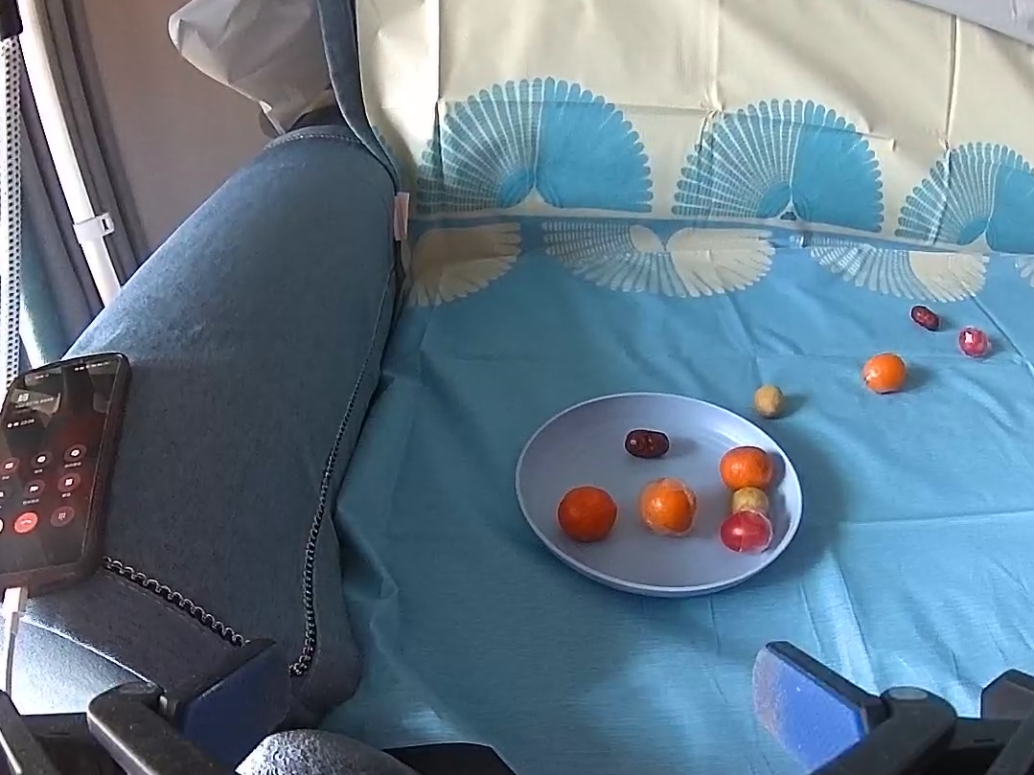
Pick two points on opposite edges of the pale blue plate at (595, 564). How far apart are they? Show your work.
Physical span: about 19.8 cm
Edges: (515, 477), (802, 513)
Span in pixels = sqrt((802 - 515)^2 + (513 - 477)^2) = 289 px
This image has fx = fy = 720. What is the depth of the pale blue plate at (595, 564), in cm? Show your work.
Depth = focal length * physical span / span in pixels = 720 * 19.8 / 289 = 49.3 cm
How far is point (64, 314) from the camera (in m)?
0.81
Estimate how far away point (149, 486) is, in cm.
30.8
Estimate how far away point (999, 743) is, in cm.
7.9
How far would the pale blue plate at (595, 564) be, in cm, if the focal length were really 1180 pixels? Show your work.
Depth = focal length * physical span / span in pixels = 1180 * 19.8 / 289 = 80.8 cm
